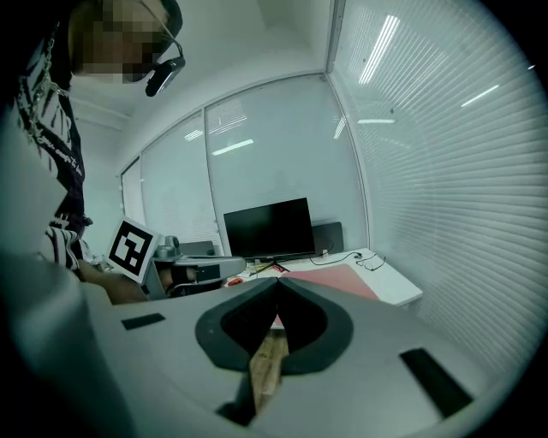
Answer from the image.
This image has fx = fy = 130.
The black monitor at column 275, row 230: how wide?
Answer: approximately 14.6 in
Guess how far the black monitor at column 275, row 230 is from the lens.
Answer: approximately 33.5 in
